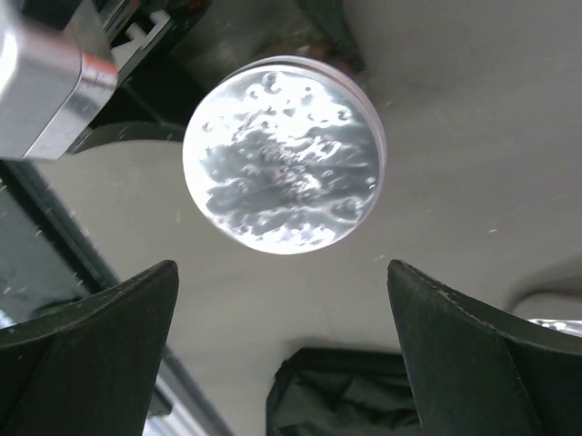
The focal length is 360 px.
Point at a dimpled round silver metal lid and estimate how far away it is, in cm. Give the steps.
Location: (284, 144)
Edges: (183, 158), (384, 158)
Apparent span = 384 - 183 = 201 px
True span ≈ 8.3 cm
Depth = focal length · true span / apparent span = 360 · 8.3 / 201 = 14.9 cm
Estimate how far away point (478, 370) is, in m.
0.080
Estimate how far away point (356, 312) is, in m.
0.326
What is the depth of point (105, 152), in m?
0.266
